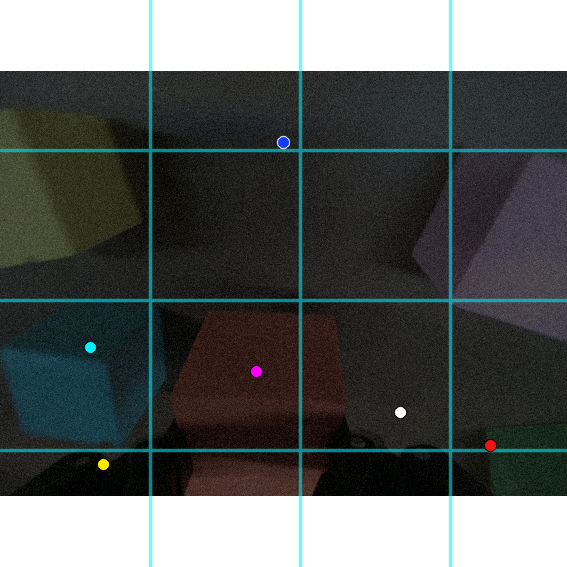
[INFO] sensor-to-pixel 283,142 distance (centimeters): 17.2
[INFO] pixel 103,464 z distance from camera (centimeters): 10.5
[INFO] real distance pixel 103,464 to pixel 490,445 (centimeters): 23.2
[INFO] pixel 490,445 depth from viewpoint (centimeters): 22.5
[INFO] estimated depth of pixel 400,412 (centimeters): 23.2
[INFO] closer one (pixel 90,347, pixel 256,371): pixel 256,371
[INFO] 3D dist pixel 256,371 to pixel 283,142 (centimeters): 11.3
